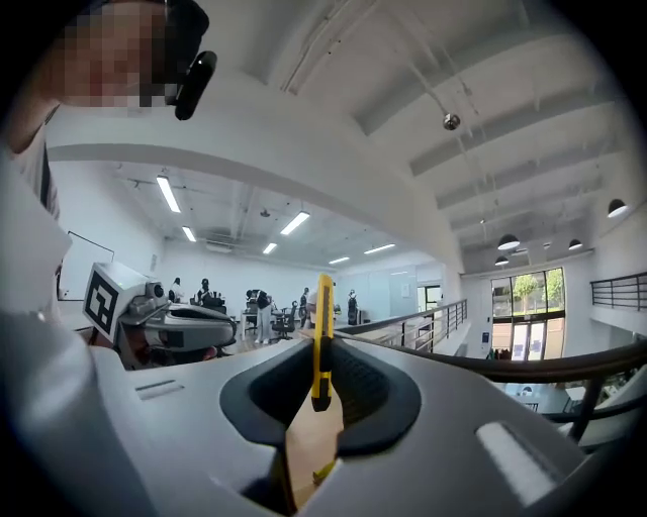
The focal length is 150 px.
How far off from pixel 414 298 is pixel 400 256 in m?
1.55

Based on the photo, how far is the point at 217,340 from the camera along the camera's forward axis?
0.504 feet

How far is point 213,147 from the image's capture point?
80.4 centimetres

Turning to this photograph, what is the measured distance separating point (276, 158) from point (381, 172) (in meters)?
1.58

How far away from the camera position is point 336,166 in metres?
1.43

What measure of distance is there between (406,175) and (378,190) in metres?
1.41

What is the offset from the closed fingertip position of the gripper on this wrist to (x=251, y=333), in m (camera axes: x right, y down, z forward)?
(-2.238, 2.184, 4.150)

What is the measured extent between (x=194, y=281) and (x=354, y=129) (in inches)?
256.24

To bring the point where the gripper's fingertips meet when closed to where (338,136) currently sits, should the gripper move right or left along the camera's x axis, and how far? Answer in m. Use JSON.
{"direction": "right", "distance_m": 0.186}

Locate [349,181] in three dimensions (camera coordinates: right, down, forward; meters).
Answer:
(0.276, -0.863, 1.503)

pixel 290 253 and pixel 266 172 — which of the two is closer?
pixel 266 172

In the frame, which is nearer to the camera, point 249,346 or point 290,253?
point 249,346

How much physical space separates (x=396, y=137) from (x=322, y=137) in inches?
64.34

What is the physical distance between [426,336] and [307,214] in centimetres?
336.8

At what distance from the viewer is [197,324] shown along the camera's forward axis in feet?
0.46

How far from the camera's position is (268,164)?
1023 millimetres

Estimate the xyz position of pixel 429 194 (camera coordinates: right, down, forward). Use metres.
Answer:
(2.641, -1.695, 3.186)

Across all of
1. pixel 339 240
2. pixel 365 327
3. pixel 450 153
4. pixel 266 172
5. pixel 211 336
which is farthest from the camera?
pixel 339 240

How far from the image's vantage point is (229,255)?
5437 mm

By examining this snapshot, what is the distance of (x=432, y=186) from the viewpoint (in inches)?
120.60

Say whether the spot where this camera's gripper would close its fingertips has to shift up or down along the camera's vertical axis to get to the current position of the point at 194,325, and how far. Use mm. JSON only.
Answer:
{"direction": "down", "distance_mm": 20}

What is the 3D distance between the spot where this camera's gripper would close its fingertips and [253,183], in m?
1.37

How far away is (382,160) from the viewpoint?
6.736 ft

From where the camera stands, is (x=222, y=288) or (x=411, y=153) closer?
(x=411, y=153)

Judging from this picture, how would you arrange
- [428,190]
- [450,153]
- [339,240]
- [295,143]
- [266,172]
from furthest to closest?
[339,240]
[428,190]
[450,153]
[295,143]
[266,172]

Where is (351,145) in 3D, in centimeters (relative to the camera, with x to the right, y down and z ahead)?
(35.4, -147.3, 164.4)

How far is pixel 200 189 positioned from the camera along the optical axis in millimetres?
2779
